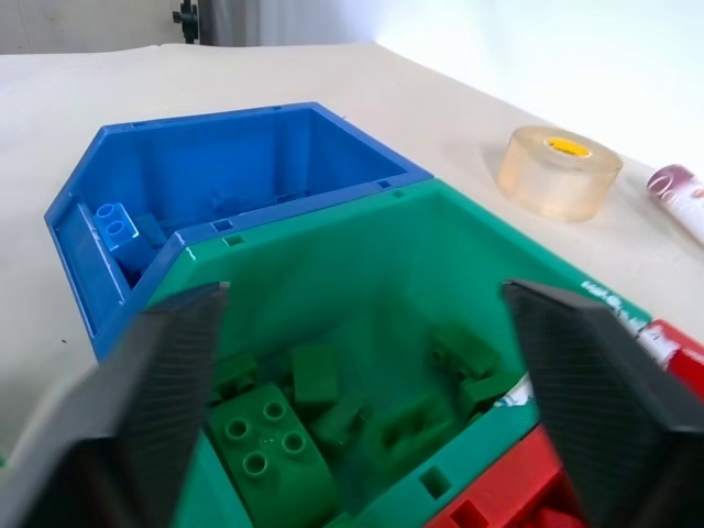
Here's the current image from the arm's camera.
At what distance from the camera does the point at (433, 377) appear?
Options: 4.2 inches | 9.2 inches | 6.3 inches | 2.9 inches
9.2 inches

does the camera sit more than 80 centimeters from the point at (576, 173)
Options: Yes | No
No

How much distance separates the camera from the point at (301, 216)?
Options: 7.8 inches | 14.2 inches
7.8 inches

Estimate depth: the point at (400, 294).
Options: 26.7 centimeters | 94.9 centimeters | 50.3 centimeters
26.7 centimeters

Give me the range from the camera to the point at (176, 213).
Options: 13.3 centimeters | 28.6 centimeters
28.6 centimeters

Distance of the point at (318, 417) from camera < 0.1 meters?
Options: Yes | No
No

